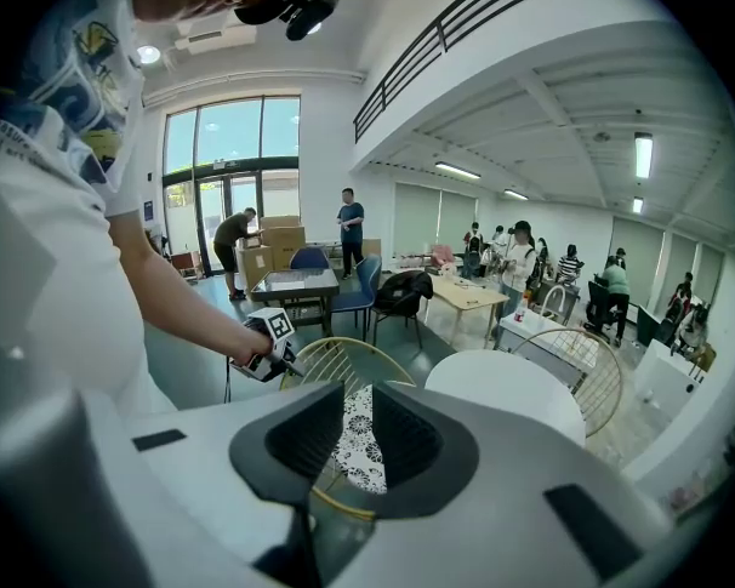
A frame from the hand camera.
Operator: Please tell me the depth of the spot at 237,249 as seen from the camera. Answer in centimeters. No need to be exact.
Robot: 259 centimeters
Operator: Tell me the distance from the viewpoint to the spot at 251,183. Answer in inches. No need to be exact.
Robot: 135 inches
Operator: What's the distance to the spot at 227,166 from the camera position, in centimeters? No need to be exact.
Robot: 303 centimeters
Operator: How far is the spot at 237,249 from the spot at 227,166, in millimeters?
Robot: 2365 millimeters
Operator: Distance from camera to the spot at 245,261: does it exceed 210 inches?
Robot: no
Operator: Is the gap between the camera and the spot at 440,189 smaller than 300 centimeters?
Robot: no
